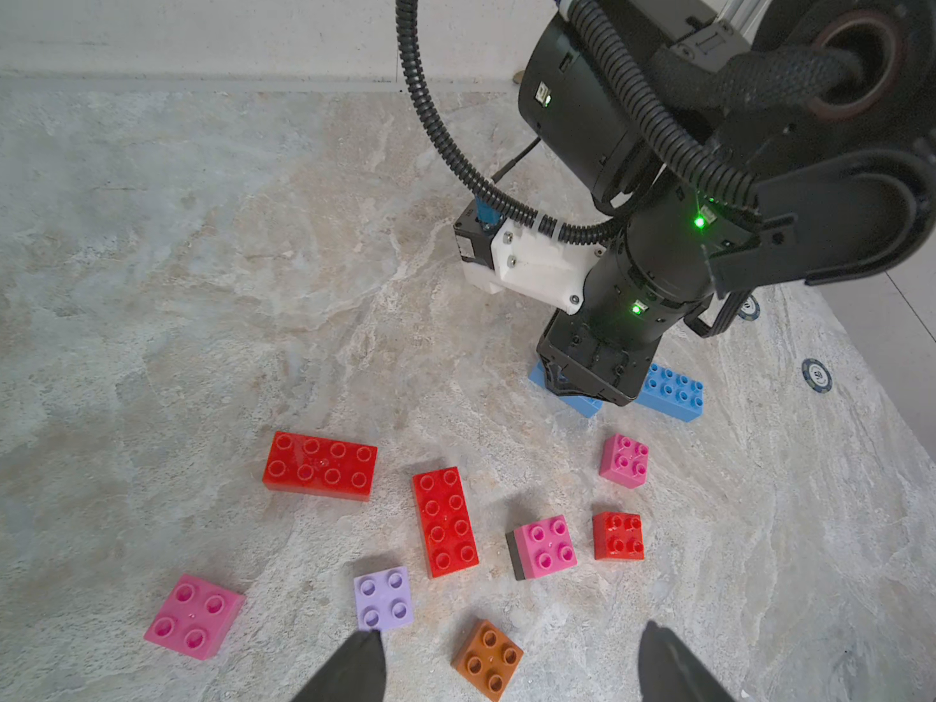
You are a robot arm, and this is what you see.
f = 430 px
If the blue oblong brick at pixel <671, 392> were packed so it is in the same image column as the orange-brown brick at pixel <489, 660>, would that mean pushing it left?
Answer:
Yes.
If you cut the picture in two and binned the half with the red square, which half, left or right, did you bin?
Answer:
Right.
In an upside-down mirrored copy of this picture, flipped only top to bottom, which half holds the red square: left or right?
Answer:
Right.
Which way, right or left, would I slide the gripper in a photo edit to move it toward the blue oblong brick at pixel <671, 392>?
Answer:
Right.
